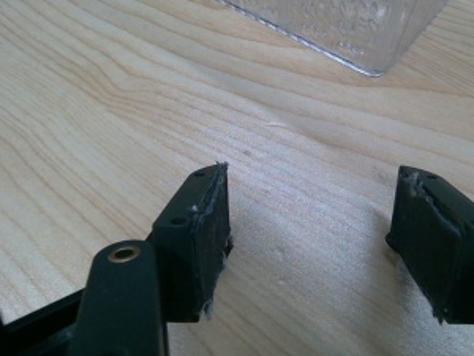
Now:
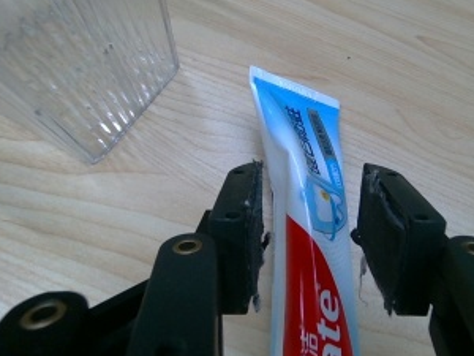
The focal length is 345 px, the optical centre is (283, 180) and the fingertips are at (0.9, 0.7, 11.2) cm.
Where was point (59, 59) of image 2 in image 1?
out of view
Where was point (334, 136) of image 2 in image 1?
out of view
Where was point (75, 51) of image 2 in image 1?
out of view
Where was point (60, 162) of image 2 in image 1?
[334, 71]
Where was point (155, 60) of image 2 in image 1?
out of view
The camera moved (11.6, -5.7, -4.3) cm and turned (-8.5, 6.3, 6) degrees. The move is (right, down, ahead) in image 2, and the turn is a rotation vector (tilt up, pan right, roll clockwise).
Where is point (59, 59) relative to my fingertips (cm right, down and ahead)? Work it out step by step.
In image 1: out of view, so can't triangulate
Depth by eye ~ 12.3 cm
Right of the camera = (x - centre x) * depth / focal length = (59 - 283) * 12.3 / 345 = -8.0 cm
Down from the camera = (y - centre y) * depth / focal length = (59 - 180) * 12.3 / 345 = -4.3 cm
Offset = (right, down, depth) - fingertips = (-8.0, -4.3, 12.3) - (0.9, 0.7, 11.2) = (-8.9, -5.0, 1.1) cm
Between the fingers? no
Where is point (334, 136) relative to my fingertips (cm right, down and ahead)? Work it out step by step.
In image 1: out of view, so can't triangulate
Depth by eye ~ 17.8 cm
Right of the camera = (x - centre x) * depth / focal length = (334 - 283) * 17.8 / 345 = 2.6 cm
Down from the camera = (y - centre y) * depth / focal length = (136 - 180) * 17.8 / 345 = -2.3 cm
Offset = (right, down, depth) - fingertips = (2.6, -2.3, 17.8) - (0.9, 0.7, 11.2) = (1.7, -3.0, 6.6) cm
Between the fingers? no
